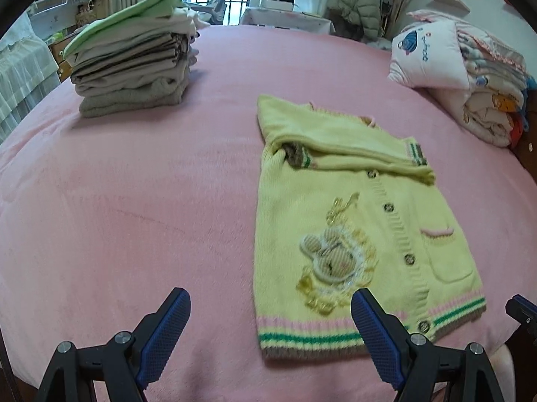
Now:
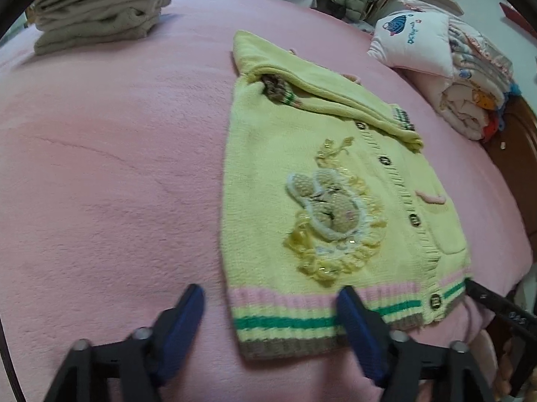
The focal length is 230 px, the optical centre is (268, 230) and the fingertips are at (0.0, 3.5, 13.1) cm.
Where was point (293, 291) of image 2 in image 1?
[300, 319]
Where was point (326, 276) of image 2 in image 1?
[323, 309]
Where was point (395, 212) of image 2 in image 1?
[390, 255]
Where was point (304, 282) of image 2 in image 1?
[308, 313]
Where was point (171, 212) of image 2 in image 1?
[220, 270]
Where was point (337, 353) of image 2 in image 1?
[331, 362]
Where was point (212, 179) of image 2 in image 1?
[248, 244]
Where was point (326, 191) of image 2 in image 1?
[329, 247]
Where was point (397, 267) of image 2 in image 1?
[384, 301]
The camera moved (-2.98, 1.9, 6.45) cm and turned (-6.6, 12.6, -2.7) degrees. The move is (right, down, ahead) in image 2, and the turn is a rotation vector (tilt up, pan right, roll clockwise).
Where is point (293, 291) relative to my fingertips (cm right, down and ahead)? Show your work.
Same point in image 1: (300, 319)
Lens distortion: small
Without the rotation = (300, 319) rotated by (6.6, -12.6, 2.7) degrees = (245, 289)
Parallax in x = 245 - 293 = -48 px
Pixels from centre = 245 - 268 = -23 px
Depth = (focal length · move right - pixels from centre · move ahead) / parallax = (230 · (-2.98) - (-23) · 6.45) / (-48) = (-685.4 - (-148.35)) / (-48) = -537.05 / (-48) = 11.2 cm
Right of the camera ≈ 1.3 cm
Down from the camera ≈ 3.1 cm
Offset = (right, down, depth) - fingertips = (1.3, 3.1, 11.2) - (0.0, 3.5, 13.1) = (1.3, -0.4, -1.9) cm
Between the fingers? yes
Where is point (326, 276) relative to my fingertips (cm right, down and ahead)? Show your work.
Same point in image 1: (323, 309)
Lens distortion: small
Without the rotation = (323, 309) rotated by (6.6, -12.6, 2.7) degrees = (268, 280)
Parallax in x = 268 - 326 = -58 px
Pixels from centre = 268 - 268 = 0 px
Depth = (focal length · move right - pixels from centre · move ahead) / parallax = (230 · (-2.98) - 0 · 6.45) / (-58) = (-685.4 - 0) / (-58) = -685.4 / (-58) = 11.8 cm
Right of the camera ≈ 3.1 cm
Down from the camera ≈ 2.5 cm
Offset = (right, down, depth) - fingertips = (3.1, 2.5, 11.8) - (0.0, 3.5, 13.1) = (3.1, -1.0, -1.3) cm
Between the fingers? maybe
